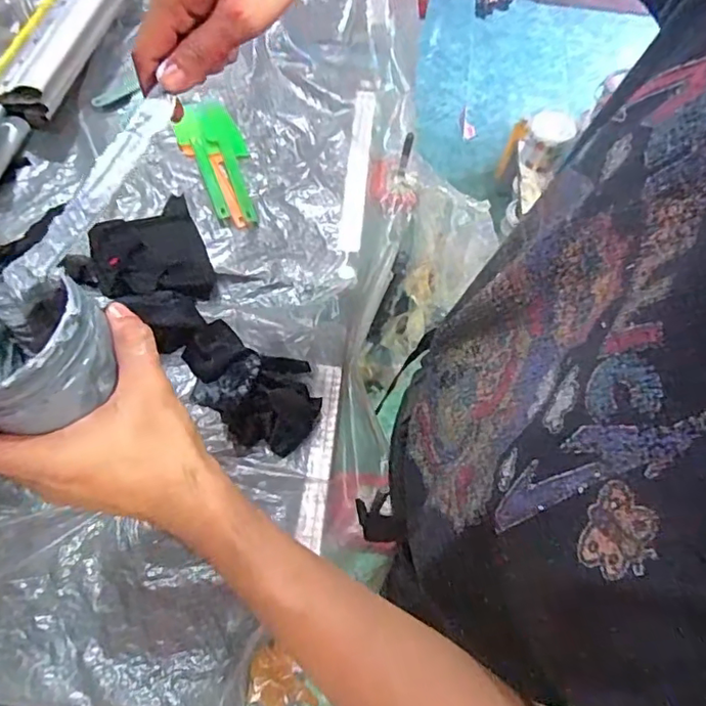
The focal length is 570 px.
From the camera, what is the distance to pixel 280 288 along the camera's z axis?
2.411 feet

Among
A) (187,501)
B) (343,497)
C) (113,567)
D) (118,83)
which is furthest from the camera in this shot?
(118,83)

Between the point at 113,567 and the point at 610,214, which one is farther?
the point at 113,567

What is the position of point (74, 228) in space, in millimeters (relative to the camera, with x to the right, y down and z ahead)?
(-161, -71, 315)

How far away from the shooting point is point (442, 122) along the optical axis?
2.278 meters

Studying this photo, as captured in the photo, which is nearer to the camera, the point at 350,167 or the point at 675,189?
the point at 675,189

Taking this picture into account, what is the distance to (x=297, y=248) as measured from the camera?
0.765m

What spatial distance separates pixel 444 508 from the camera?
0.328 m

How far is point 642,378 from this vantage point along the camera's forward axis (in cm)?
19.7

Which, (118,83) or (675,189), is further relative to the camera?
(118,83)

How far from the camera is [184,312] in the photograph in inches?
26.19

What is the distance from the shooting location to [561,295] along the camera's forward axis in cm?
28.4

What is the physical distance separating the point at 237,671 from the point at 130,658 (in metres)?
0.102

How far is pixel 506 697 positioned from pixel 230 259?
58.1 cm

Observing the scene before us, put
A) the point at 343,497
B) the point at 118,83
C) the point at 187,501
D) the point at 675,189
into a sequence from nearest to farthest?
1. the point at 675,189
2. the point at 187,501
3. the point at 343,497
4. the point at 118,83

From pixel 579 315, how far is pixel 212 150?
0.714 meters

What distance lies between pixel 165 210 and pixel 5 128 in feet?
0.930

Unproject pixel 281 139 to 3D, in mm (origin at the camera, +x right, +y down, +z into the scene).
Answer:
(-110, -322, 866)

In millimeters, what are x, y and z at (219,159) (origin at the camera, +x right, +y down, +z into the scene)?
(-200, -287, 837)

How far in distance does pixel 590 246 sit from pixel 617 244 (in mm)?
19

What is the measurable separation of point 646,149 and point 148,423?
27.0 centimetres

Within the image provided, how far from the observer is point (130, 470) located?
302mm

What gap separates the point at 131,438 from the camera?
305 millimetres
